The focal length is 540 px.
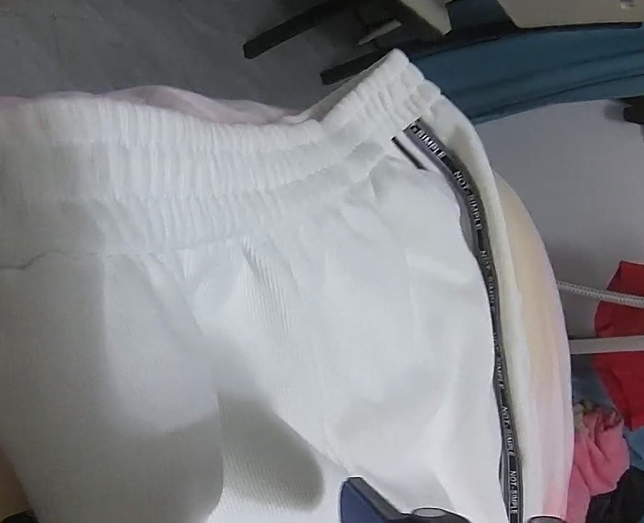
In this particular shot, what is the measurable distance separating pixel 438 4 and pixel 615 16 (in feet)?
1.612

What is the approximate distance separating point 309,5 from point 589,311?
1.258m

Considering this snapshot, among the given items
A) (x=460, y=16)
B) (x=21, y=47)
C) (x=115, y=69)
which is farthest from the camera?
(x=460, y=16)

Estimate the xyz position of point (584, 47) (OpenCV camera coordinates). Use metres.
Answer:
(0.854, -0.713, 1.474)

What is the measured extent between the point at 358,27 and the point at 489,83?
20.26 inches

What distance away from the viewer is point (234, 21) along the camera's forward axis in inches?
51.17

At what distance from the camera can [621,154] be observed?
5.094 ft

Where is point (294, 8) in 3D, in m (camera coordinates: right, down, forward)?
(-0.058, -0.792, 1.535)

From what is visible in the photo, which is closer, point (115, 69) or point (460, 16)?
point (115, 69)

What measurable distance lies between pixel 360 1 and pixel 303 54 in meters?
0.412

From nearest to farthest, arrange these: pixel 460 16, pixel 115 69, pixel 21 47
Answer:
pixel 21 47, pixel 115 69, pixel 460 16

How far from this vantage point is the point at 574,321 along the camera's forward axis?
4.715ft

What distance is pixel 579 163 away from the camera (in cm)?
163.8

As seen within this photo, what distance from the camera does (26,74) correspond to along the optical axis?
31.93 inches

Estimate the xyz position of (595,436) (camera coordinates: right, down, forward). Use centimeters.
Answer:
(80.0, 45.4, 132.7)

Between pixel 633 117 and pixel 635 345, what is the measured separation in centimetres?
84.2

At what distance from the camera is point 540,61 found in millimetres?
1574

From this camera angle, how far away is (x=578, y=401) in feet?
4.681

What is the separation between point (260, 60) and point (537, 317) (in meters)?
1.046

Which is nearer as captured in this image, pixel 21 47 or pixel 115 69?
pixel 21 47

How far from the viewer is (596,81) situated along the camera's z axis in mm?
1481

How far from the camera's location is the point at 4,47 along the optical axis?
0.779m

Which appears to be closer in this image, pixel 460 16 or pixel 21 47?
pixel 21 47
